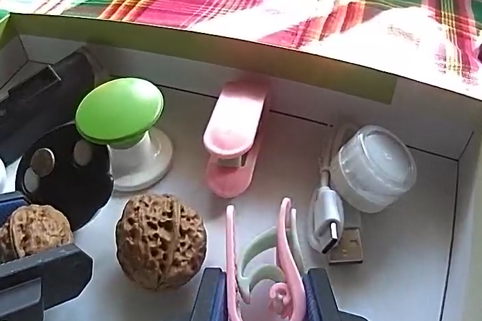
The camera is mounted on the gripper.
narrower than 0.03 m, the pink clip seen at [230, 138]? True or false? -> True
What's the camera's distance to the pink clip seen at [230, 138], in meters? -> Maybe 0.143 m.
